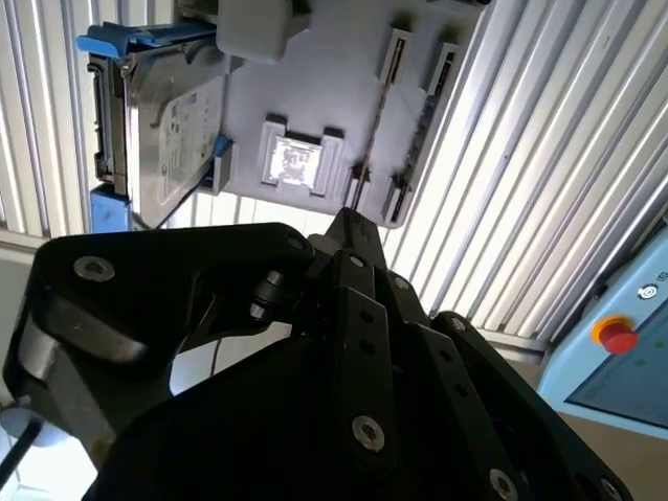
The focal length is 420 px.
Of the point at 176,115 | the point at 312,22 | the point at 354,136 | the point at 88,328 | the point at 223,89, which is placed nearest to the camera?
the point at 88,328

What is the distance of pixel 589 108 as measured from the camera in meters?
0.32

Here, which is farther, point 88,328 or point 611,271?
point 611,271

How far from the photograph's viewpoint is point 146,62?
0.19 meters

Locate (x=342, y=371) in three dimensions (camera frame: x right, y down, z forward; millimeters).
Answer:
(2, 21, 72)

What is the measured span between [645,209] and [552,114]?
0.440ft

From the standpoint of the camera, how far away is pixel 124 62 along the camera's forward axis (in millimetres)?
174

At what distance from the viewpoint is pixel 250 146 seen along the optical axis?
13.43 inches

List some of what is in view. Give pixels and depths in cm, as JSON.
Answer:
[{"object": "red button", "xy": [617, 337], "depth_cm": 37.6}]

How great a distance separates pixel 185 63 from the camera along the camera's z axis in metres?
0.23

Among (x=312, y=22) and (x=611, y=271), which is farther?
(x=611, y=271)

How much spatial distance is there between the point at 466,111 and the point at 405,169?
0.07 metres

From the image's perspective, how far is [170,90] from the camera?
0.22m

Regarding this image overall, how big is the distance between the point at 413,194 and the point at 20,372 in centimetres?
31.9

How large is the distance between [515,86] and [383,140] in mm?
108

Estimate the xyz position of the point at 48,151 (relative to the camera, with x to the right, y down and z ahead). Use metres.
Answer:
(-0.248, -0.087, 0.356)

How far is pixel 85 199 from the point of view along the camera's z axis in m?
0.38

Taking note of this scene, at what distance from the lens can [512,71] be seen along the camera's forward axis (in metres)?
0.31
